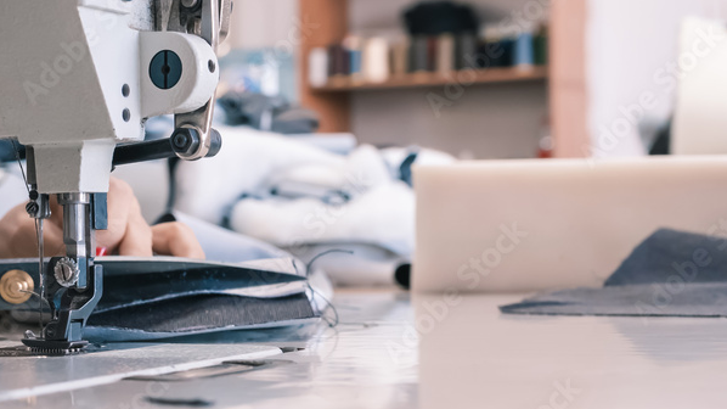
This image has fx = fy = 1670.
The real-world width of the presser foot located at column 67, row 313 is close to 1.5 cm.
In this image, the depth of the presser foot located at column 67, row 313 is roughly 64.9 cm.
